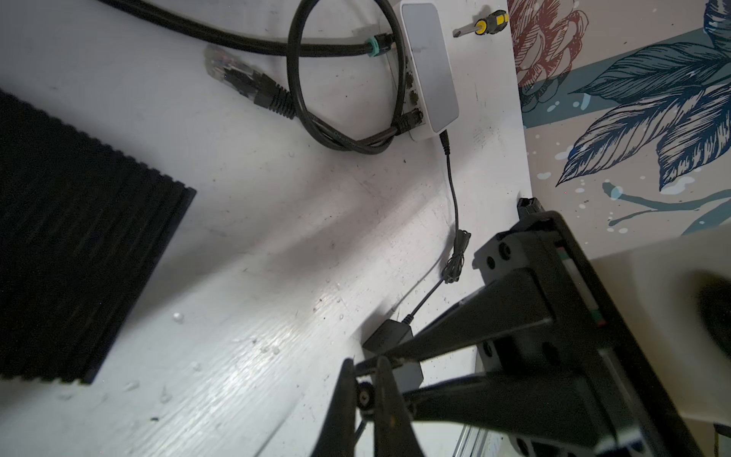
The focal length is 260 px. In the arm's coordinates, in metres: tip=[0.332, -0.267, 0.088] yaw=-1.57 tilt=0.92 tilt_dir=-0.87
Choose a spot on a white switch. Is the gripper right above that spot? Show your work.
White switch: at (429, 67)
Where the gripper would land: (268, 326)
Offset right in the image ~ 0.128 m
Offset up in the image ~ 0.190 m
Image right, in the arm's axes = (cos(yaw), sin(yaw)) = (cos(-1.57), sin(-1.57)) = (0.001, -1.000)
Image up, in the arm's axes = (-sin(yaw), cos(yaw)) = (1.000, 0.001)
Move = offset right * image right + offset up * image up = 0.128 * (0.001, -1.000) + 0.190 * (1.000, 0.001) = (0.190, -0.128) m
New position = tip + move = (0.332, -0.267) + (0.190, -0.128) = (0.522, -0.395) m
Length of the move = sqrt(0.190**2 + (-0.128)**2) = 0.229 m
Lined up (within 0.02 m)? 0.229 >= 0.02, so no
